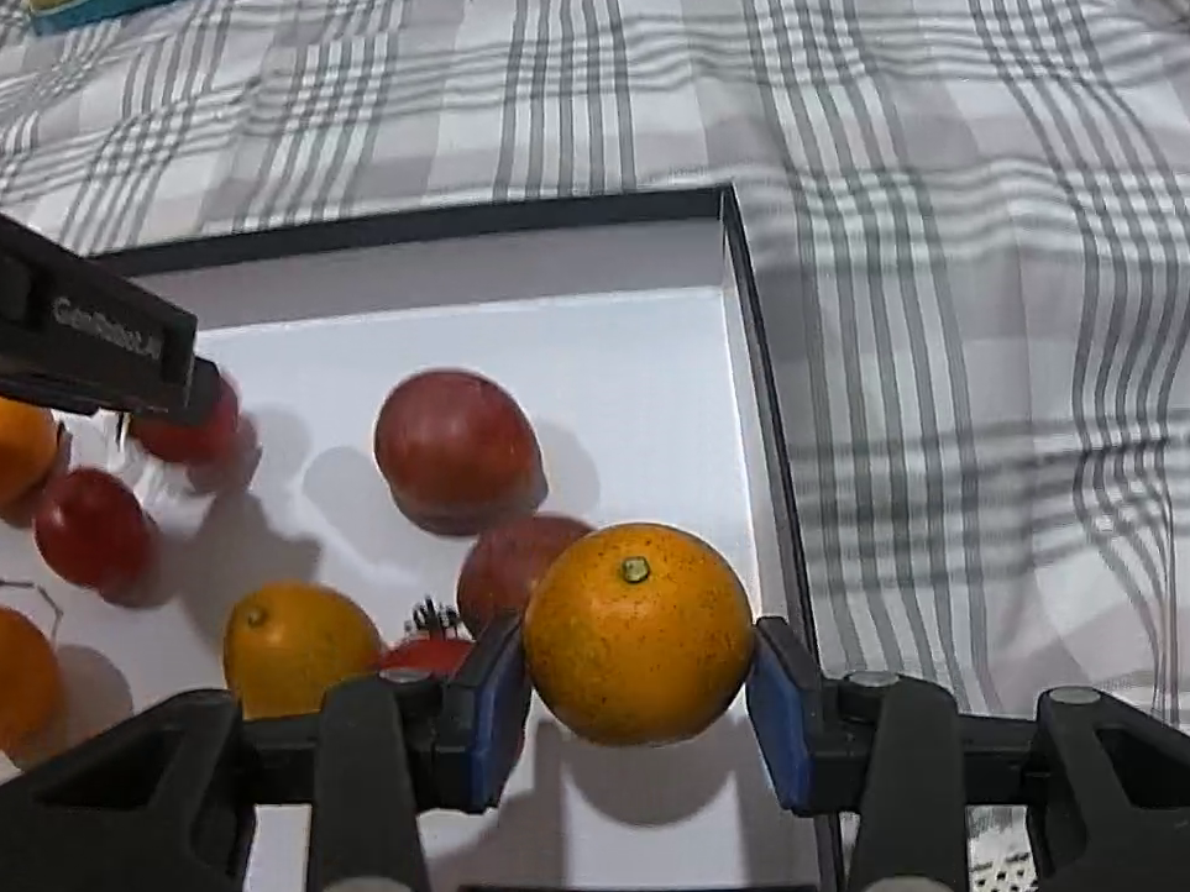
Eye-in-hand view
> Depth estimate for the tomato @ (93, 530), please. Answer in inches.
It's roughly 8.7 in from the lens.
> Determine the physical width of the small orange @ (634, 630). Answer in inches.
Probably around 1.3 in.
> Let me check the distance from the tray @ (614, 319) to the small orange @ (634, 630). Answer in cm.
The distance is about 17.2 cm.
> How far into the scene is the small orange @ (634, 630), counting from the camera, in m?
It's roughly 0.122 m from the lens.
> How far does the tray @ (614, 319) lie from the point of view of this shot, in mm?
Depth: 283 mm.
